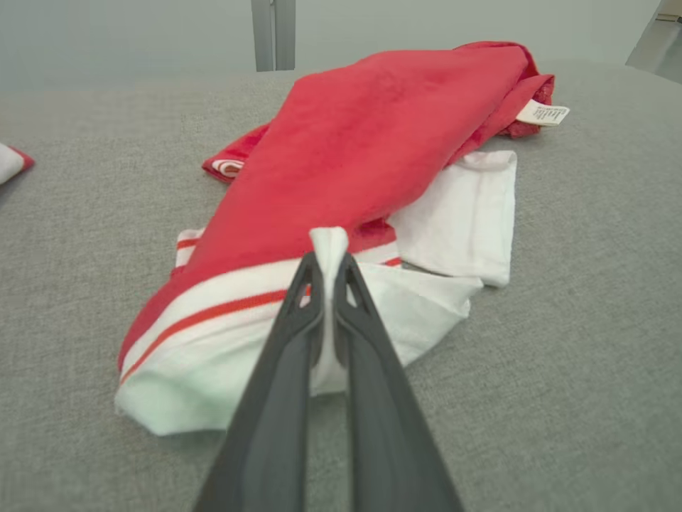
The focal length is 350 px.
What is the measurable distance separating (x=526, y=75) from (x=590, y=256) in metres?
0.199

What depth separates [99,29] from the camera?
0.495 m

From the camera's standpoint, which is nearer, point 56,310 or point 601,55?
point 56,310

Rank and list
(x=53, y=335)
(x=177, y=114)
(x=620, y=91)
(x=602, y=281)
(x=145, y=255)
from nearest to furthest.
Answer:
(x=53, y=335) < (x=145, y=255) < (x=602, y=281) < (x=177, y=114) < (x=620, y=91)

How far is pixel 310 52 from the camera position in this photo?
645mm

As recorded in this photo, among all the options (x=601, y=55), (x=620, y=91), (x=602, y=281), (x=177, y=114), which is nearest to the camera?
(x=602, y=281)

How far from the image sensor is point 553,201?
23.3 cm

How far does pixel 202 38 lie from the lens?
560mm

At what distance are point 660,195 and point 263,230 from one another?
0.960ft

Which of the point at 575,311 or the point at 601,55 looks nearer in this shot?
the point at 575,311

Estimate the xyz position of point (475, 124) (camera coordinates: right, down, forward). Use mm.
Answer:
(89, -88, 233)

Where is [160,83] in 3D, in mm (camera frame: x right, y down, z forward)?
(-173, -166, 311)

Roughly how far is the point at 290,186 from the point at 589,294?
16.6 centimetres

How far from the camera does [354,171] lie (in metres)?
0.166

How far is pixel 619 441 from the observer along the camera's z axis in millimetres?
149

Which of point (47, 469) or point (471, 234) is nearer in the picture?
point (47, 469)

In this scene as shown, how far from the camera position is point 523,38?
788 millimetres

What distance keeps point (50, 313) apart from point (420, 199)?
20.1 centimetres

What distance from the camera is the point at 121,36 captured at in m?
0.513

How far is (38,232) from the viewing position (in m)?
0.169

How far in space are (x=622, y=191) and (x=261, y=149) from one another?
0.839 feet

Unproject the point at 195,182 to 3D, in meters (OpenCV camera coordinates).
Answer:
(-0.090, -0.046, 0.207)

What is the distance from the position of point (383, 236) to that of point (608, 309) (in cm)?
12.3
